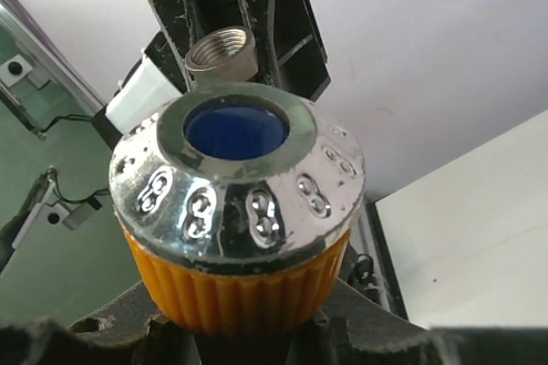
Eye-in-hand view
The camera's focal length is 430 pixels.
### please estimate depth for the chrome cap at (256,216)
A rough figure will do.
I'd estimate 56 millimeters.

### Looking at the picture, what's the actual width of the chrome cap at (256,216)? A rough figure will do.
Somewhere near 38 millimeters.

